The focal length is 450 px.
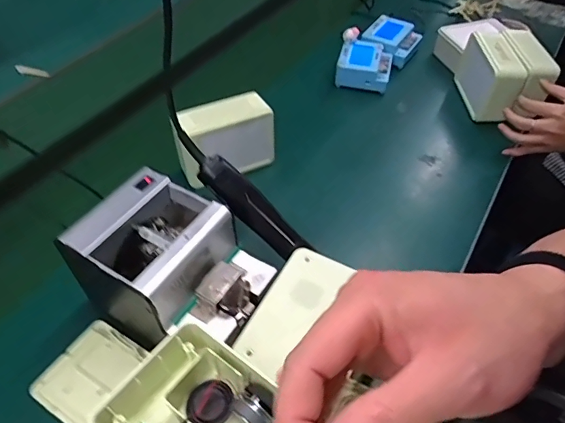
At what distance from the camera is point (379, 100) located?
84.0 centimetres

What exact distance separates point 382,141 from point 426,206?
148mm

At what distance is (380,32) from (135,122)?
1.692ft

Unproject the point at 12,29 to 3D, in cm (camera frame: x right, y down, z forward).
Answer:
(-56.6, -38.2, 94.3)

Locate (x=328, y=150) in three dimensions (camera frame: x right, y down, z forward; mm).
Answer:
(93, -124, 902)

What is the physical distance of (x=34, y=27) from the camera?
95.6cm

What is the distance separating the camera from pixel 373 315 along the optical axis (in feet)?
0.607

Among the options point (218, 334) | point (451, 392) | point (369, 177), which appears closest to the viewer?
point (451, 392)

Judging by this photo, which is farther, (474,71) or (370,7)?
(370,7)

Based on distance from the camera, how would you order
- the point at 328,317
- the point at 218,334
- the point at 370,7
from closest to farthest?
the point at 328,317, the point at 218,334, the point at 370,7

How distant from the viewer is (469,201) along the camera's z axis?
2.550ft

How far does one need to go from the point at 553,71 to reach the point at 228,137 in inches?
20.85

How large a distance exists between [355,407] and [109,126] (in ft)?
2.122

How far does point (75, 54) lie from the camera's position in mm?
992

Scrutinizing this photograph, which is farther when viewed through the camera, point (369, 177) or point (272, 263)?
point (369, 177)

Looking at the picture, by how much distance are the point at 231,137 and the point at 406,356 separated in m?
0.510

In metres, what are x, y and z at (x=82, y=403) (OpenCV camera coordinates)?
(-0.204, 0.196, 0.457)

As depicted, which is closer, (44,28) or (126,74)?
(126,74)

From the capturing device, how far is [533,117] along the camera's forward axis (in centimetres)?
64.7

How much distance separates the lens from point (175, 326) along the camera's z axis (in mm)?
445

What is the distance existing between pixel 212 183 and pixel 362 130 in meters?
0.447

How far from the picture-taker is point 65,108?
69.0cm

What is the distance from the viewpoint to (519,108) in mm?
659
